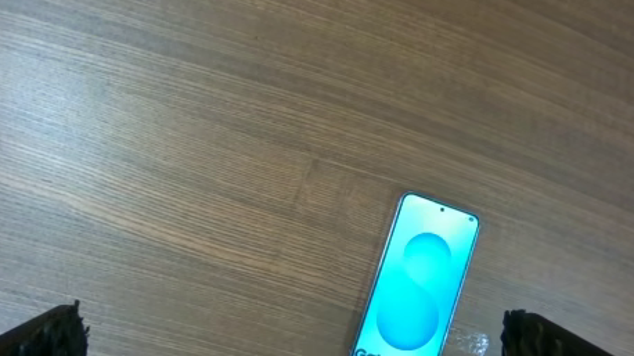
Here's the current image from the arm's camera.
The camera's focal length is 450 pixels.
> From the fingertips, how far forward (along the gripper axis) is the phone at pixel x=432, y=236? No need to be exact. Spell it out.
Twenty-three centimetres
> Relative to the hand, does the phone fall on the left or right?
Right
